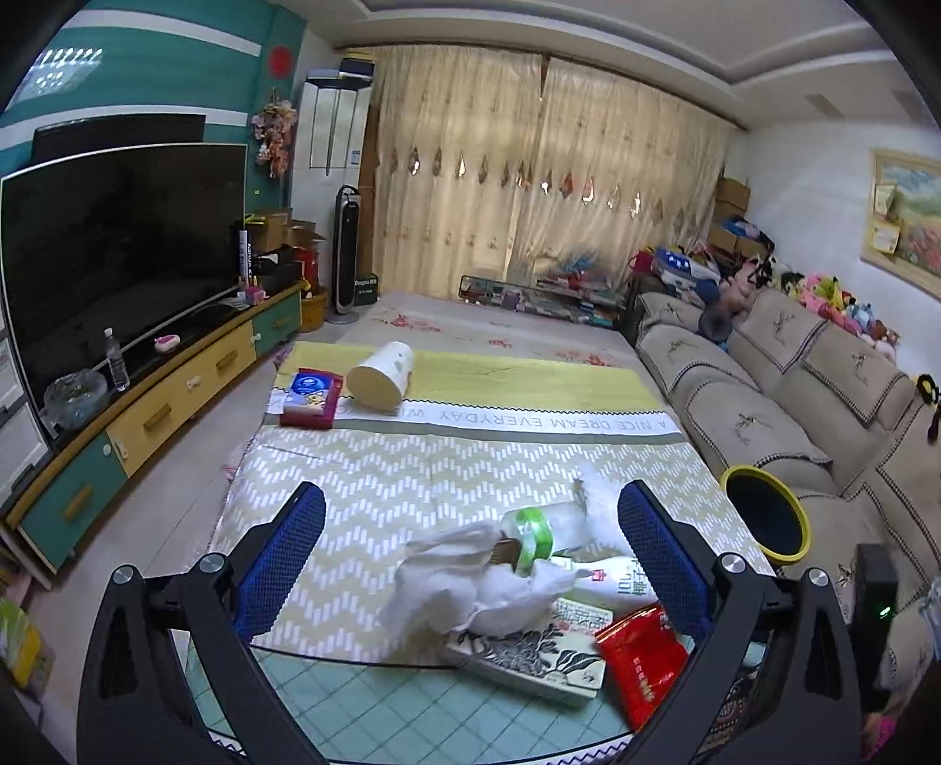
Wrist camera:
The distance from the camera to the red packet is 19 cm.
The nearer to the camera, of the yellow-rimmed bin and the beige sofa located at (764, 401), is the yellow-rimmed bin.
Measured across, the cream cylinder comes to 7 cm.
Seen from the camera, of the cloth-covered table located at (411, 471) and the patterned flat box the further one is the cloth-covered table.
